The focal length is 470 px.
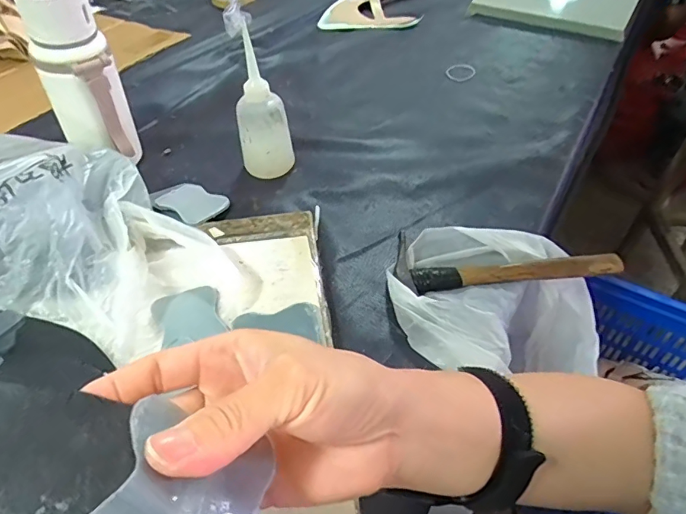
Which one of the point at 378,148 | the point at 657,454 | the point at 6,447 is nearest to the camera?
the point at 6,447

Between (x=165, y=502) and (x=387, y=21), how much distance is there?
0.908 meters

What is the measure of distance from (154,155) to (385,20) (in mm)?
516

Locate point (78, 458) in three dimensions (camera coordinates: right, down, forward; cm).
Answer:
(-9.1, 6.9, 16.3)

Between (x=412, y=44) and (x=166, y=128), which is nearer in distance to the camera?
(x=166, y=128)

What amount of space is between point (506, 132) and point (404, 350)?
0.378 metres

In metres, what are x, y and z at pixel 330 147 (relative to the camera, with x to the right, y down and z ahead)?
(-0.017, -0.148, 0.642)

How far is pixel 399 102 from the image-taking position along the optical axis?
75.3cm

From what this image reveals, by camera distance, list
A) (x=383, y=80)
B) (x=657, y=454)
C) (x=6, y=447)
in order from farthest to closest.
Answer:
1. (x=383, y=80)
2. (x=657, y=454)
3. (x=6, y=447)

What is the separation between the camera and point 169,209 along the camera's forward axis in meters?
0.541

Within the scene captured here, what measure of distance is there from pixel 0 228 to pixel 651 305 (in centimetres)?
105.6

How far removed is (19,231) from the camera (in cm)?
40.3

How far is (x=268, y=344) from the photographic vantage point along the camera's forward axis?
0.681ft

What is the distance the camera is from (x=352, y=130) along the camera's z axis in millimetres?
661

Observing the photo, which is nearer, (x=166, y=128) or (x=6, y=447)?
(x=6, y=447)

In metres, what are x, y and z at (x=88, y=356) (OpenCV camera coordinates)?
(-0.210, 0.082, 0.391)

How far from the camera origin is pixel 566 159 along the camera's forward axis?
0.609 meters

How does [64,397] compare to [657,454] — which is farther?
[657,454]

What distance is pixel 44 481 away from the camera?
15.6cm

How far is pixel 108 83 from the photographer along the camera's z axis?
20.69 inches

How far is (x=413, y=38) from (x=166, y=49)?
44.6 centimetres

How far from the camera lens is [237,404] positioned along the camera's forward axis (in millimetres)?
169

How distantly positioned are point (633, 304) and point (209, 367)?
3.249ft
